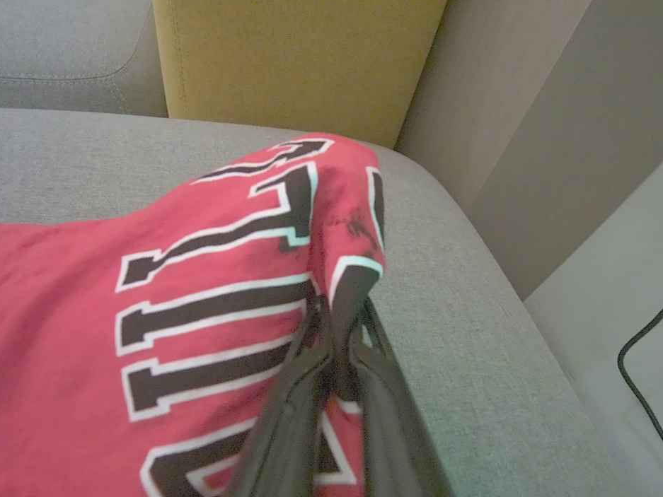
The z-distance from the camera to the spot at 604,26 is 27.2 centimetres.
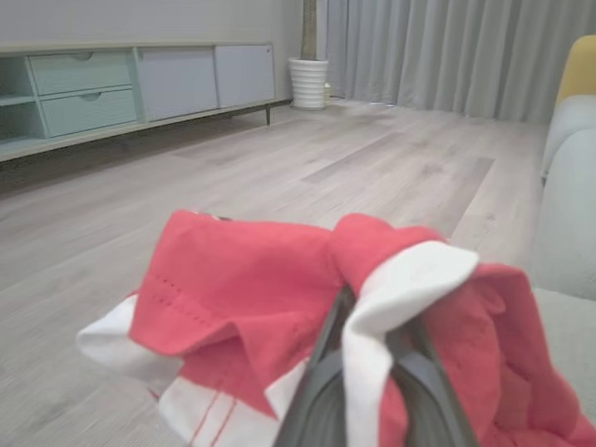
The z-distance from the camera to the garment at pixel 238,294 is 11.8 centimetres.
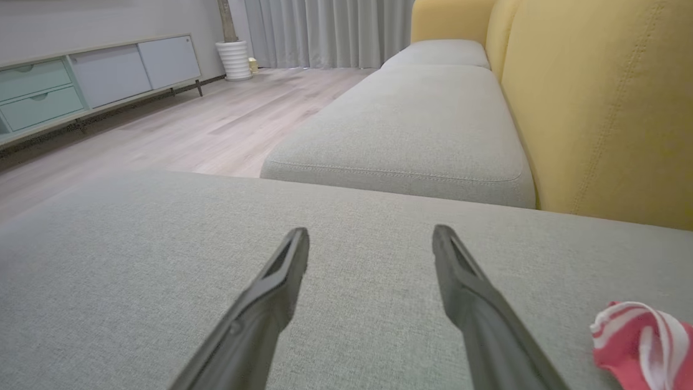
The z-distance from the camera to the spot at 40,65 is 173.9 centimetres.
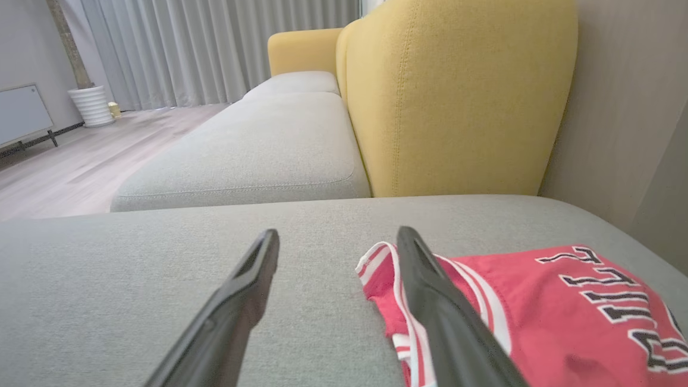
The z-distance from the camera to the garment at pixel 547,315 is 18.7 centimetres.
